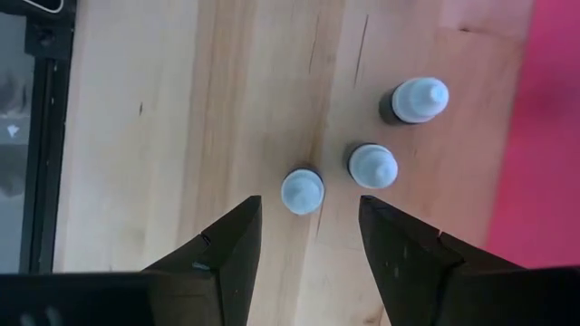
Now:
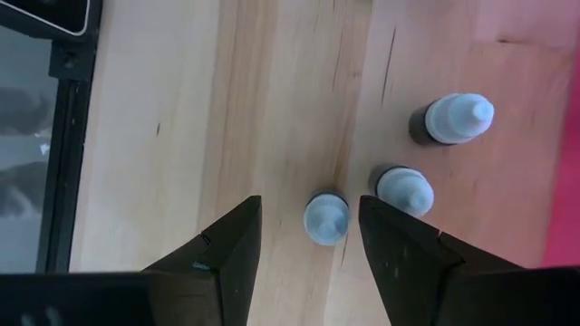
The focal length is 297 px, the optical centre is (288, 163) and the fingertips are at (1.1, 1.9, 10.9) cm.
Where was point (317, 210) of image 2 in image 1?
[294, 183]
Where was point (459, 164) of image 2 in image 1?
[421, 141]
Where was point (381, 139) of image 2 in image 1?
[353, 118]
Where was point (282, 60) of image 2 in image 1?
[261, 44]
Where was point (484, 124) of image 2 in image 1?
[439, 106]
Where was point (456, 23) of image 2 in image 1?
[423, 12]
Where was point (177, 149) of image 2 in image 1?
[160, 129]
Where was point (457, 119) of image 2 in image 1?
[417, 101]
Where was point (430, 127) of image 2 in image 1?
[396, 108]
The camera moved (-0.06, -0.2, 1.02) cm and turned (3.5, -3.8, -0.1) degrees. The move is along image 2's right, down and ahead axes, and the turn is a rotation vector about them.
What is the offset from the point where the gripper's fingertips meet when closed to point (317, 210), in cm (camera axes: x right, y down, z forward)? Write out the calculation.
In image 1: (294, 183)
Lens distortion: small, but the shift is too small to rely on once the turn is undone
Depth by eye ≈ 10.8 cm
Right of the camera = (x − centre x) × depth / focal length = (317 − 288) × 10.8 / 297 = 1.1 cm
Down from the camera = (y − centre y) × depth / focal length = (210 − 163) × 10.8 / 297 = 1.7 cm
From the fingertips = (right, down, depth) − fingertips = (1.1, 1.7, 10.8) − (1.1, 1.9, 10.9) = (0.0, -0.2, -0.1) cm
If I closed now, would that point be between the fingertips? yes
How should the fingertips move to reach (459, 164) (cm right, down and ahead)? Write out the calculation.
In image 1: (421, 141)
Lens distortion: small
Corrected for the turn = (421, 141) rotated by (-3.5, 3.8, 0.1) degrees = (445, 159)
Parallax in x = 445 − 459 = -14 px
Pixels from centre = 445 − 288 = 157 px
Depth = (focal length × move right − pixels from centre × move ahead) / parallax = (297 × (-0.06) − 157 × 1.02) / (-14) = (-17.82 − 160.14) / (-14) = -177.96 / (-14) = 12.7 cm
Right of the camera = (x − centre x) × depth / focal length = (459 − 288) × 12.7 / 297 = 7.3 cm
Down from the camera = (y − centre y) × depth / focal length = (164 − 163) × 12.7 / 297 = 0.0 cm
From the fingertips = (right, down, depth) − fingertips = (7.3, 0.0, 12.7) − (1.1, 1.9, 10.9) = (6.2, -1.9, 1.8) cm
If I closed now, would that point be between the fingertips? no
